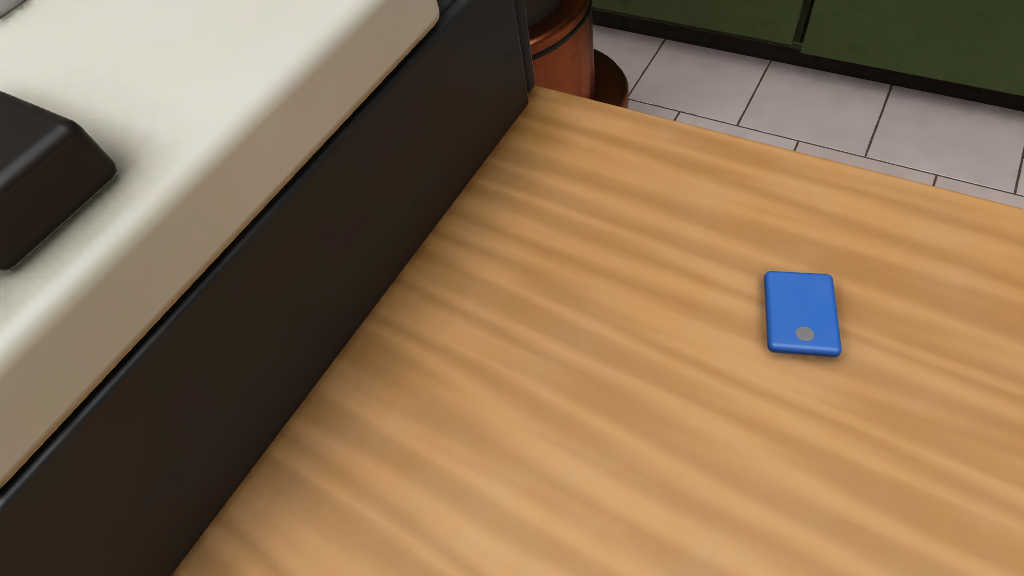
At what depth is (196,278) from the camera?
23.2 centimetres

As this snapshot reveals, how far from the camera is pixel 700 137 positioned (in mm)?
376

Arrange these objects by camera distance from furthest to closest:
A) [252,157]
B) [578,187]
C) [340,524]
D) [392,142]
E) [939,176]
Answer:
[939,176] > [578,187] > [392,142] > [340,524] > [252,157]

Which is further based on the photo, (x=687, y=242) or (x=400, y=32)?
(x=687, y=242)

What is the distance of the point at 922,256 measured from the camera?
31.0 cm

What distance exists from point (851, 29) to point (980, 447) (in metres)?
1.475

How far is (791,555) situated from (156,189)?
0.272 metres

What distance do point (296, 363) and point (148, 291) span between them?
93mm

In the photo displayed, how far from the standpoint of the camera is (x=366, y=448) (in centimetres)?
29.6

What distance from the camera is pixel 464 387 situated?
1.006 feet

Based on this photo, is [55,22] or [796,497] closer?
[796,497]

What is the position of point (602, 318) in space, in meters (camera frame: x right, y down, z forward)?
(0.046, 0.016, 0.317)

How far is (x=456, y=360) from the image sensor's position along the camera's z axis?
12.42 inches

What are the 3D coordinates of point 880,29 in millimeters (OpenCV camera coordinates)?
(835, -585, 1402)

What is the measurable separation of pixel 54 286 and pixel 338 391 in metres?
0.145

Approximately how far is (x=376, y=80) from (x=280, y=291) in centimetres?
10.3

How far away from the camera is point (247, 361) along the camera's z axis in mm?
269

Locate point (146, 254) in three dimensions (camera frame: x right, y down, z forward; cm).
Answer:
(-12.4, -1.1, 20.9)

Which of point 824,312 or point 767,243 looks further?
point 767,243

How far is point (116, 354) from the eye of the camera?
0.213m

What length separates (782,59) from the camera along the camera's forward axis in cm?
167.3

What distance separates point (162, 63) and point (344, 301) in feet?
0.425

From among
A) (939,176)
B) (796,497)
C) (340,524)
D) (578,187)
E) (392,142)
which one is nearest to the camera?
(796,497)
